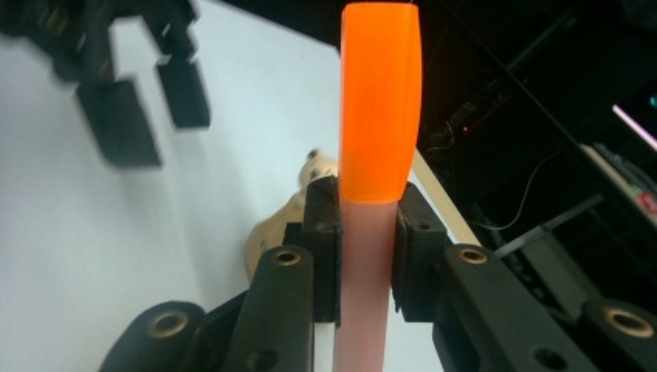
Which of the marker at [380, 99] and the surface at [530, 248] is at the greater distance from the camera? The surface at [530, 248].
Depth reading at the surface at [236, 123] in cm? ~31.6 cm.
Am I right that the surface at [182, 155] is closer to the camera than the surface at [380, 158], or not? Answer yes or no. No.
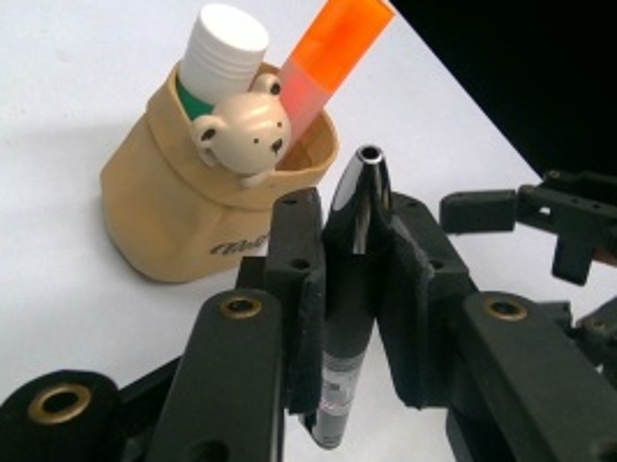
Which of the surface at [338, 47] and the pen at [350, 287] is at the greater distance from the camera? The surface at [338, 47].
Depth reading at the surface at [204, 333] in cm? ~6.8 cm.
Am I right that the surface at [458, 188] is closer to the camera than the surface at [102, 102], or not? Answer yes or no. No.
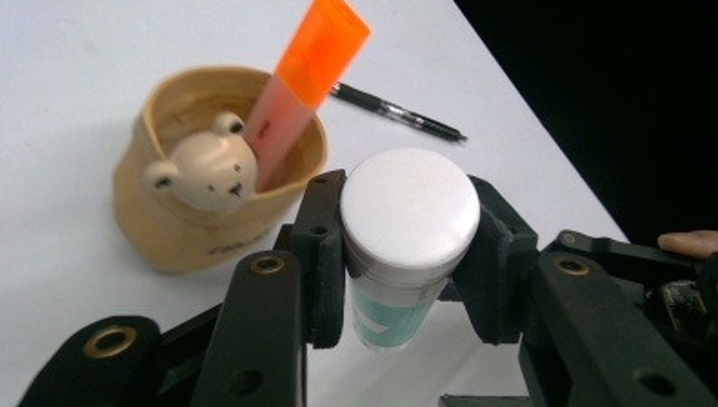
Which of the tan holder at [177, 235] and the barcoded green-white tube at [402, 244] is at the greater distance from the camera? The tan holder.
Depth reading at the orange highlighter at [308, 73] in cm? ~15.9 cm.
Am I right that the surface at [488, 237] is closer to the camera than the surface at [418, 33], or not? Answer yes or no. Yes.
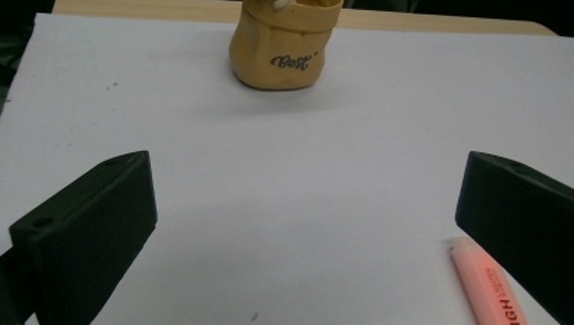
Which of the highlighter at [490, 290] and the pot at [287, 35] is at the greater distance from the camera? The pot.
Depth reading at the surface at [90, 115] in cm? ~22.0 cm.
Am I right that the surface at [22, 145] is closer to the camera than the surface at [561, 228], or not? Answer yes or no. No.
